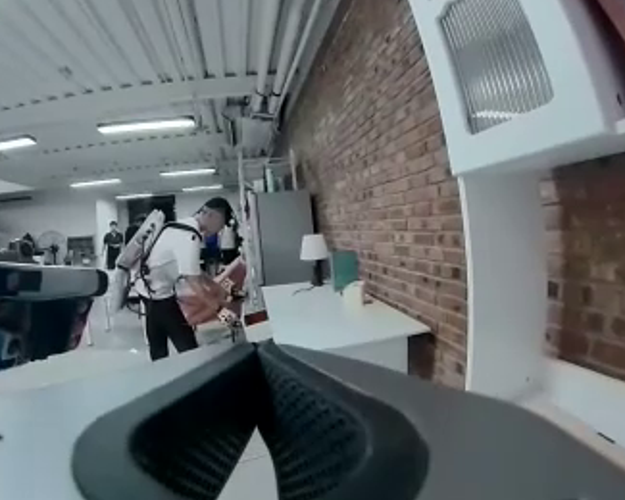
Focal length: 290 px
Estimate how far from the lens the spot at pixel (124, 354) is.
2.47 meters
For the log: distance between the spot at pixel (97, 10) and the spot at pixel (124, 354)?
3.07 meters
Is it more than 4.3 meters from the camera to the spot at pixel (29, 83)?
no
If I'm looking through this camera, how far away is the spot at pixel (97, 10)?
1.31 meters
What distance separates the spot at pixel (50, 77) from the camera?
1.87 meters
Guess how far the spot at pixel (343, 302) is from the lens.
1.64 meters
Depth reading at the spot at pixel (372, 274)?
1.70 meters
